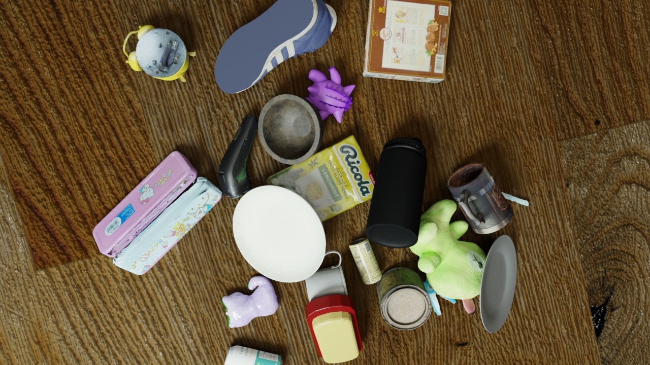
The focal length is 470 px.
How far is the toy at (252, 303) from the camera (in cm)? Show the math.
Opposite edges: (225, 313), (275, 292)
Actual size across the line of sight ≈ 9.9 cm
Size in pixels = sqrt((275 - 225)^2 + (313 - 292)^2) = 54 px
Depth = focal length * actual size / size in pixels = 470 * 9.9 / 54 = 86.2 cm
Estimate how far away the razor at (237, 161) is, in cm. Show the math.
Opposite edges: (246, 115), (237, 198)
Actual size across the line of sight ≈ 14.9 cm
Size in pixels = sqrt((246 - 237)^2 + (198 - 115)^2) = 83 px
Depth = focal length * actual size / size in pixels = 470 * 14.9 / 83 = 84.4 cm
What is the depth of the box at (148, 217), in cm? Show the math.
Opposite edges: (107, 256), (195, 169)
Actual size across the line of sight ≈ 22.1 cm
Size in pixels = sqrt((195 - 107)^2 + (256 - 169)^2) = 124 px
Depth = focal length * actual size / size in pixels = 470 * 22.1 / 124 = 83.8 cm
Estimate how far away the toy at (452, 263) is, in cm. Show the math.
Opposite edges: (421, 215), (475, 309)
Actual size across the line of sight ≈ 19.7 cm
Size in pixels = sqrt((475 - 421)^2 + (309 - 215)^2) = 108 px
Depth = focal length * actual size / size in pixels = 470 * 19.7 / 108 = 85.7 cm
